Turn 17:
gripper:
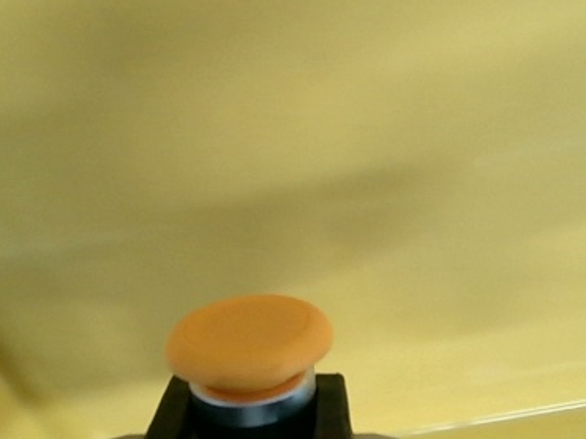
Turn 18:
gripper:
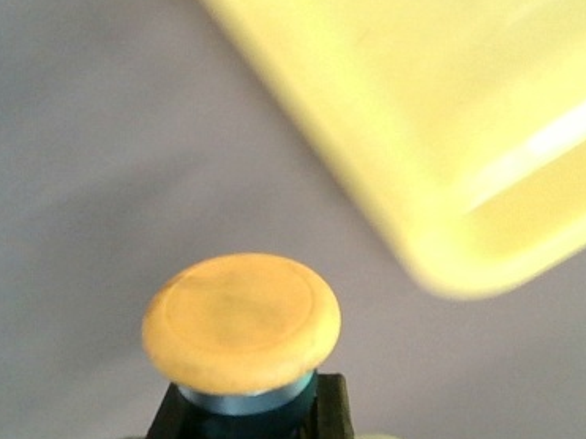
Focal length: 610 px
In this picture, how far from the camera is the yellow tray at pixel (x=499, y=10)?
20.7 centimetres or so.
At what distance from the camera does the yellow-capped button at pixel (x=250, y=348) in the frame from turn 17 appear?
Estimated at 13.3 centimetres.
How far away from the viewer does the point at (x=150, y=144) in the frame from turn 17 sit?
About 18.5 centimetres.
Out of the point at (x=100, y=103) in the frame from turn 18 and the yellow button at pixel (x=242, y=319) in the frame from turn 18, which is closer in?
The yellow button at pixel (x=242, y=319) in the frame from turn 18 is the nearer one.
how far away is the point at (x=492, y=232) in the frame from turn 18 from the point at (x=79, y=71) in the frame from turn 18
They're about 17.0 centimetres apart.
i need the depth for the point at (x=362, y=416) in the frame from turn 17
About 26.1 centimetres.
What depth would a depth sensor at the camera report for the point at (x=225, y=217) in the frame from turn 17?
Around 20.0 centimetres.
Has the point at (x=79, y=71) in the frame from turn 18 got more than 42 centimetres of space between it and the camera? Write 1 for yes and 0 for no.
0
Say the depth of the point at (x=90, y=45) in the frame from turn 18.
I'd estimate 18.8 centimetres.
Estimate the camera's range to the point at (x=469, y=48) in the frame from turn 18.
I'd say 21.4 centimetres.
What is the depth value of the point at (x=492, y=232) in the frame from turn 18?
Estimated at 25.2 centimetres.
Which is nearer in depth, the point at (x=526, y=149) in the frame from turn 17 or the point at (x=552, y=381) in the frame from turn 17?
The point at (x=526, y=149) in the frame from turn 17 is closest.
